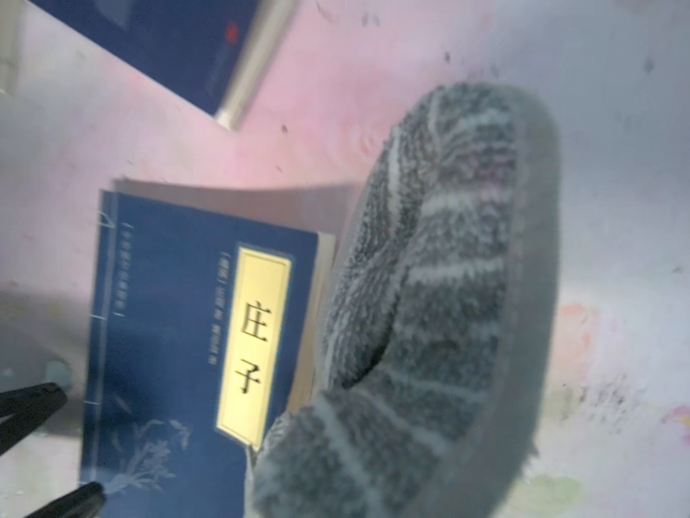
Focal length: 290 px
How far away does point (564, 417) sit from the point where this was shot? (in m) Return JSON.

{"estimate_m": 0.178}

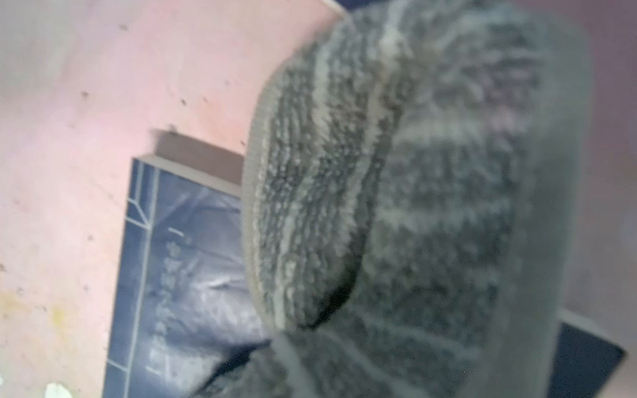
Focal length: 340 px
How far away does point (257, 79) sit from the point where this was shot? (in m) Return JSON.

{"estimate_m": 0.091}

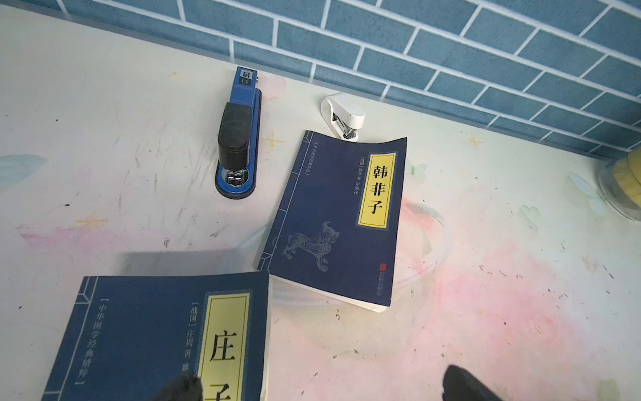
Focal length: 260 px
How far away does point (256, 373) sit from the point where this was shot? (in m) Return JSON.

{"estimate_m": 0.145}

